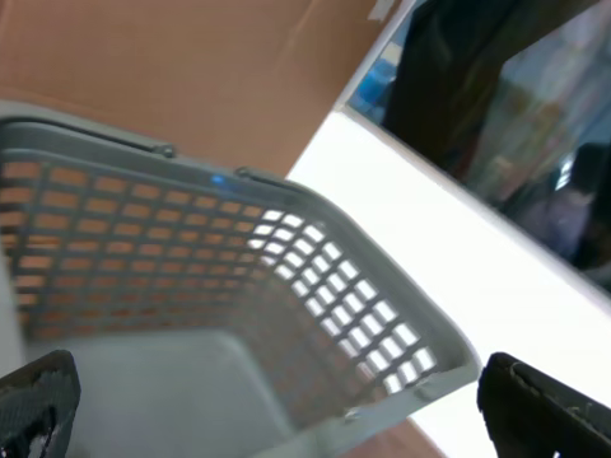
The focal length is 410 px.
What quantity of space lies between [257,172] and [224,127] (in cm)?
22.6

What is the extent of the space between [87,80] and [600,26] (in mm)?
776

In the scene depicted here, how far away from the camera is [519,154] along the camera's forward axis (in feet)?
2.428

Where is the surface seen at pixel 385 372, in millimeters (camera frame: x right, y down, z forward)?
(87, 159, 466)

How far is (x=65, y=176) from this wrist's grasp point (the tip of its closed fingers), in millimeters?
298

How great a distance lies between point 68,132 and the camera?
0.984 feet

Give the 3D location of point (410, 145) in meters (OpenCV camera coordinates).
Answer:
(0.202, -0.162, 0.820)

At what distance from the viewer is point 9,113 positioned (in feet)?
0.870

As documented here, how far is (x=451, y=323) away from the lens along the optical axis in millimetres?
440

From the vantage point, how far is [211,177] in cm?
40.9

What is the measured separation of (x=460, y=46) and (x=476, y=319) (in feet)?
1.638

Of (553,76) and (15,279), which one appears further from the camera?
(553,76)

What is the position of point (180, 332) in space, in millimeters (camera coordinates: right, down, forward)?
(-167, 138, 538)

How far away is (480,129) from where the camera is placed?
76.9 cm

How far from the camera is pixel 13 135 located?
0.271m

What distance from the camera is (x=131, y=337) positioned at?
48.4 cm

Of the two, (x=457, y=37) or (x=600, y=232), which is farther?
(x=457, y=37)

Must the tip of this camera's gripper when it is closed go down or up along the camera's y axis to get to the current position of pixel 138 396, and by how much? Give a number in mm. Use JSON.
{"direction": "down", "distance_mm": 149}

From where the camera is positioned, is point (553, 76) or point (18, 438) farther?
point (553, 76)

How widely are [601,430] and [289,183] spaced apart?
0.454 meters

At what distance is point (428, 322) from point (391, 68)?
568 millimetres

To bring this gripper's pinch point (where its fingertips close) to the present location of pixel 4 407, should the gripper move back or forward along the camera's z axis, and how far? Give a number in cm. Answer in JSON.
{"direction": "back", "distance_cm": 2.7}

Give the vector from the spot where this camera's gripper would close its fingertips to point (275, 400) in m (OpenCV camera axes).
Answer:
(-0.032, 0.190, 0.444)

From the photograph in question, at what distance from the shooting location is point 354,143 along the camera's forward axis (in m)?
0.838

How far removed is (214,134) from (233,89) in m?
0.077

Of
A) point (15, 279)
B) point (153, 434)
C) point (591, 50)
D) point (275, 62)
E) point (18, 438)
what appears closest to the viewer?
point (18, 438)

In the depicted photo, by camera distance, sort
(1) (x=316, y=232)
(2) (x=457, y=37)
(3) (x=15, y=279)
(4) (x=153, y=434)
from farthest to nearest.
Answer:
(2) (x=457, y=37)
(1) (x=316, y=232)
(4) (x=153, y=434)
(3) (x=15, y=279)
